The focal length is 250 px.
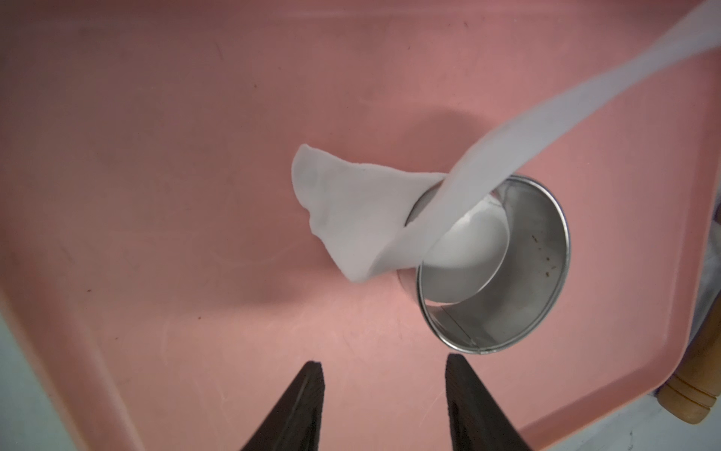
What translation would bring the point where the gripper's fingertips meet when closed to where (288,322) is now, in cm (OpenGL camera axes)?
(-3.8, 0.5, -2.8)

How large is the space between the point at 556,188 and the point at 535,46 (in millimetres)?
73

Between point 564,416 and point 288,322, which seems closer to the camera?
point 288,322

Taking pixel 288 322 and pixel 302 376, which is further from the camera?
pixel 288 322

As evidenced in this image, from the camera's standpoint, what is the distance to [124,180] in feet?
0.307

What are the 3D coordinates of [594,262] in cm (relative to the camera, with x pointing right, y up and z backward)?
(15.7, -2.5, -17.3)

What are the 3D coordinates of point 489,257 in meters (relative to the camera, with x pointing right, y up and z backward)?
(0.067, -0.017, -0.137)

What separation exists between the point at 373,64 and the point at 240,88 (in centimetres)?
5.5

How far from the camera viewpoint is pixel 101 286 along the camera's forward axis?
0.099 metres

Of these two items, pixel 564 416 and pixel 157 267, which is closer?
pixel 157 267

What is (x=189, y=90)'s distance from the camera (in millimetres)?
93

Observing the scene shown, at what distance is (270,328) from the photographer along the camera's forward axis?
0.398ft

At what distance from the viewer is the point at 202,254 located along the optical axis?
10.6 cm

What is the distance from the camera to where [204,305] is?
0.364 feet

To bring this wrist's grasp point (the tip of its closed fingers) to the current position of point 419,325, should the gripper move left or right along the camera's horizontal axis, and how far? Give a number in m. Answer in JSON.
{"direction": "right", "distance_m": 0.031}

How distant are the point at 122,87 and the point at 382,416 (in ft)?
0.627

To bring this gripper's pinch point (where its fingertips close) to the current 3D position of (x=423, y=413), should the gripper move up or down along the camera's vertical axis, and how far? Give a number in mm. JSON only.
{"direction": "down", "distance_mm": 62}

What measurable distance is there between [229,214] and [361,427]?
136 millimetres

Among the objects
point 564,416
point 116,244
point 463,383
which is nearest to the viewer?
point 463,383

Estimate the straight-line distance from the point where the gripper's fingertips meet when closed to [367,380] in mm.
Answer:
58

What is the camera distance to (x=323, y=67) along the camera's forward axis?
0.339 ft

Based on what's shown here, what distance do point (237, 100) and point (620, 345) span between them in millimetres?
308

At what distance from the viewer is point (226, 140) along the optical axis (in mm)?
100

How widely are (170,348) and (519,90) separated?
20.2 centimetres

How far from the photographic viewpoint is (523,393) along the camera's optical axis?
0.601 ft

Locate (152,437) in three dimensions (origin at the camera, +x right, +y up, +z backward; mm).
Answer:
(-99, -92, -117)

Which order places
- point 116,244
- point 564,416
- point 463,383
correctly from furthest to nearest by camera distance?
point 564,416, point 116,244, point 463,383
